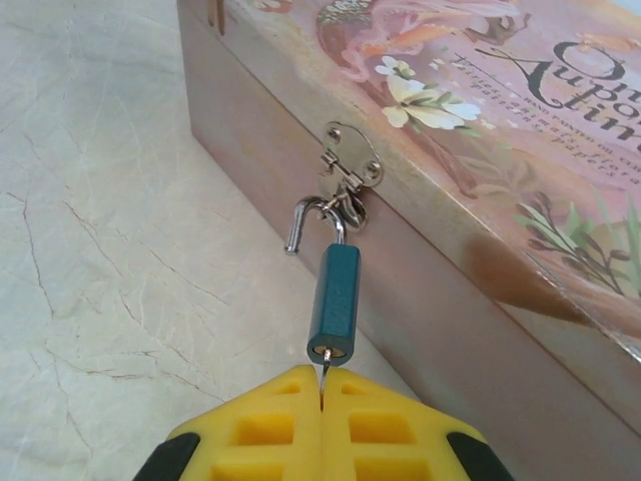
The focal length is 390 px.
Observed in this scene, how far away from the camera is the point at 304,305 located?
16.3cm

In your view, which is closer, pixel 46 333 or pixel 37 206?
pixel 46 333

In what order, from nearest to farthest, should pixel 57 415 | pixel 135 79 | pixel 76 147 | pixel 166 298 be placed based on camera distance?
pixel 57 415, pixel 166 298, pixel 76 147, pixel 135 79

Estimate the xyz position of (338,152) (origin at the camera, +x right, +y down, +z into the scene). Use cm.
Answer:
(0.6, -2.6, 11.5)

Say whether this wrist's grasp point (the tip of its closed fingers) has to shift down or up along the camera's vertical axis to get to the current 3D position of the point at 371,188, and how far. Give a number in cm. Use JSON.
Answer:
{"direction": "up", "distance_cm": 5.0}

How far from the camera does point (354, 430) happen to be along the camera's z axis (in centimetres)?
7.1

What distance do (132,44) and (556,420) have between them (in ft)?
0.955

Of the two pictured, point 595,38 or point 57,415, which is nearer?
point 57,415

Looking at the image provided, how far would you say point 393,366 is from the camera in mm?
150

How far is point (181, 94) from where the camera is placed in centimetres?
22.9

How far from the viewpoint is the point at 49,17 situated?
254 mm

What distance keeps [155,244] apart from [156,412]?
69 mm

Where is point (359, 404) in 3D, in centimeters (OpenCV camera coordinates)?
(0.8, 3.0, 7.3)

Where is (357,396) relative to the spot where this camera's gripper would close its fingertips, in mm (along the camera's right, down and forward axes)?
(7, -5, -17)

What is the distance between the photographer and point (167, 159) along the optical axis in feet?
0.649

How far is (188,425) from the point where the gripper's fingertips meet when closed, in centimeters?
3.5

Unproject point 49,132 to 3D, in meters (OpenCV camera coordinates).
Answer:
(-0.134, -0.055, 0.196)

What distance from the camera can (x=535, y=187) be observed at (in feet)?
0.319

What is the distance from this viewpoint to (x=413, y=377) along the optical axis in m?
0.141

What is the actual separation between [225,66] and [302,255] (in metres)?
0.080

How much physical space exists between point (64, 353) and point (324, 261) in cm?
10.1

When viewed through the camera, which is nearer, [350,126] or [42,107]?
[350,126]

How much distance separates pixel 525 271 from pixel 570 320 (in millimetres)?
13

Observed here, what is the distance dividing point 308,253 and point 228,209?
0.155 feet

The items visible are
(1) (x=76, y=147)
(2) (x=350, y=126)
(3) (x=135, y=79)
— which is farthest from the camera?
(3) (x=135, y=79)

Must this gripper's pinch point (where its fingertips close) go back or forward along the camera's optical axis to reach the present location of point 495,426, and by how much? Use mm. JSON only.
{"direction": "forward", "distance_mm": 23}

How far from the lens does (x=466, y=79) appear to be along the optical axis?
12.2cm
